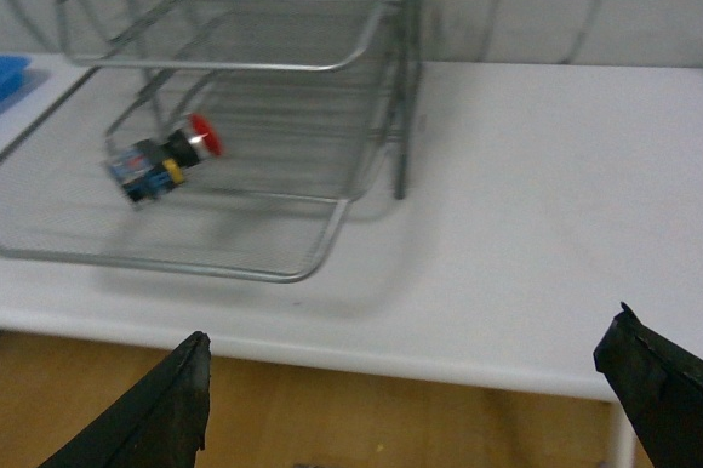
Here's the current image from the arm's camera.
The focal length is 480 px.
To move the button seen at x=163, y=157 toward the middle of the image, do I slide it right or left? right
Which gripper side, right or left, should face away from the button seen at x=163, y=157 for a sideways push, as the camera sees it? right
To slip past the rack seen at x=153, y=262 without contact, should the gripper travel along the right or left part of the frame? right
